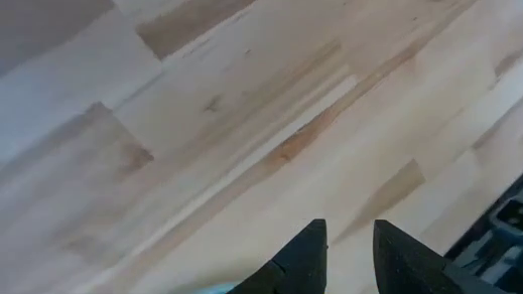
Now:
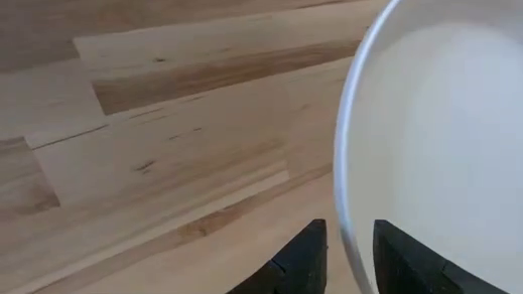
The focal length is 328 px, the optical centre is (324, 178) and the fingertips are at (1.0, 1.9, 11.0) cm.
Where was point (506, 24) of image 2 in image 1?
out of view
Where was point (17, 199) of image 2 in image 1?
[118, 161]
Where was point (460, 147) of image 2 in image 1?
out of view
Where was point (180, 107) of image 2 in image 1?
[226, 31]
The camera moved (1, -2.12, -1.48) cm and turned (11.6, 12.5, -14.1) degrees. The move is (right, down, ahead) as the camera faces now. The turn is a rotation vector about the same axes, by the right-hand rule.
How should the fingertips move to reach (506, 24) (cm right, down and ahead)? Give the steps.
In image 1: out of view, so can't triangulate
Depth ≈ 16.0 cm
Right of the camera ≈ 9.0 cm
Down from the camera ≈ -7.6 cm
From the fingertips = (right, down, depth) - fingertips = (9.0, -7.6, 16.0) - (1.0, 1.9, 11.0) = (8.0, -9.5, 5.0) cm
Is that point where the fingertips would close? no
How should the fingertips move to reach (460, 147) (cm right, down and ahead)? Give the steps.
In image 1: out of view, so can't triangulate
Depth ≈ 15.5 cm
Right of the camera = (x - centre x) × depth / focal length = (460 - 324) × 15.5 / 328 = 6.4 cm
Down from the camera = (y - centre y) × depth / focal length = (147 - 178) × 15.5 / 328 = -1.5 cm
From the fingertips = (right, down, depth) - fingertips = (6.4, -1.5, 15.5) - (1.0, 1.9, 11.0) = (5.4, -3.4, 4.5) cm
Is that point where the fingertips would close? no
